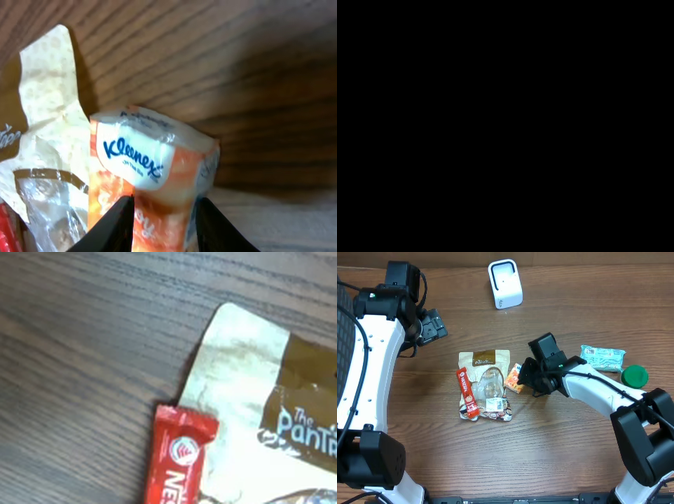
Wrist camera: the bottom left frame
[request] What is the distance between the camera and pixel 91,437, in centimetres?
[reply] around 29.4 centimetres
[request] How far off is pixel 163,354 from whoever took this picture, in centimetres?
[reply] around 29.1 centimetres
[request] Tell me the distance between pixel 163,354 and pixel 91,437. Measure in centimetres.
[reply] around 6.3 centimetres
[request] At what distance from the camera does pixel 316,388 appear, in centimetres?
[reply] around 30.2 centimetres
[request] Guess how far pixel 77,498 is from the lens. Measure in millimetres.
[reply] around 301 millimetres
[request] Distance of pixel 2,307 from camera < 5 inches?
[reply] no
